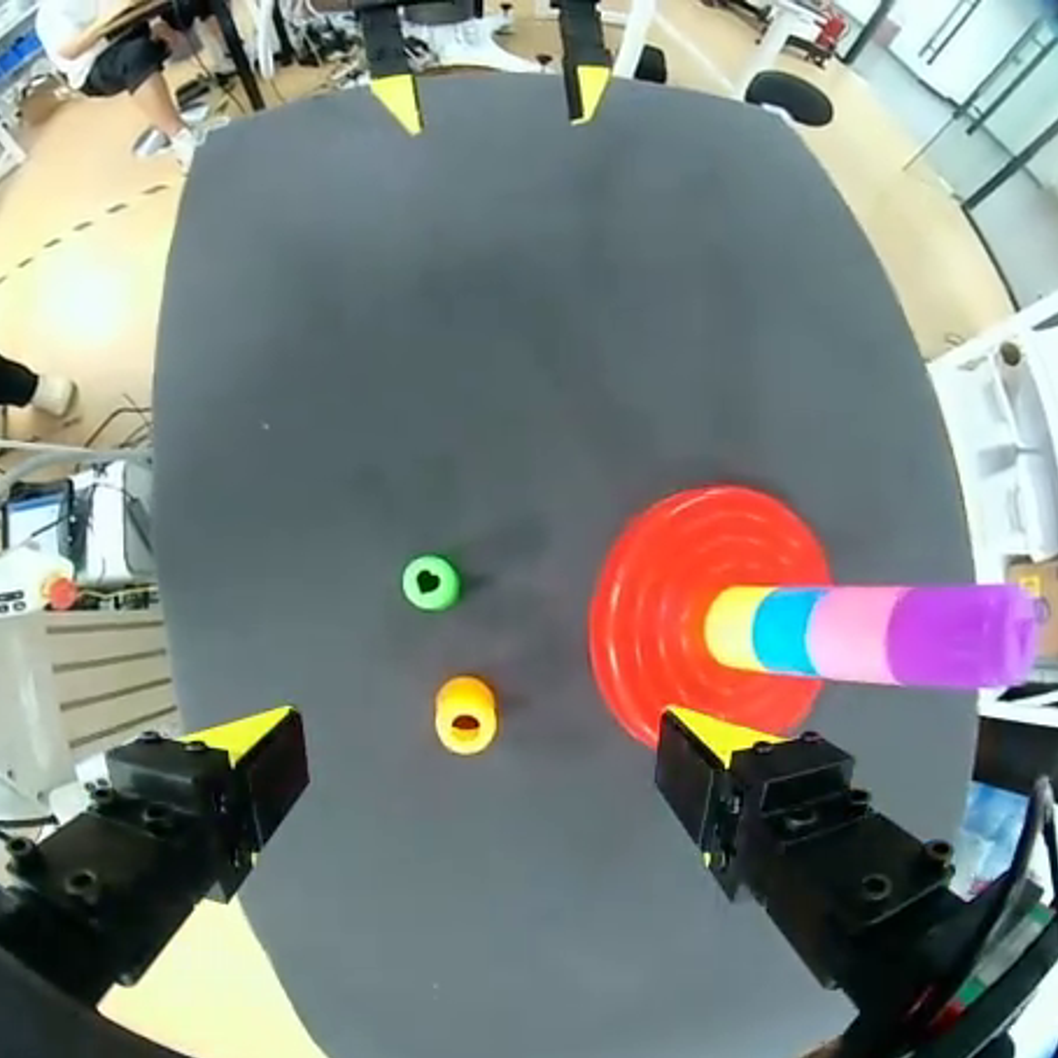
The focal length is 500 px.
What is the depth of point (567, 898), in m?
0.254
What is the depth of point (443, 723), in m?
0.218
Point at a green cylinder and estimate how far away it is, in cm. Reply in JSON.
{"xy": [434, 581], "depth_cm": 23.1}
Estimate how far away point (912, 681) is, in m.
0.120
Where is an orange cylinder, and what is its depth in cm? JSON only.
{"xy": [467, 714], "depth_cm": 22.9}
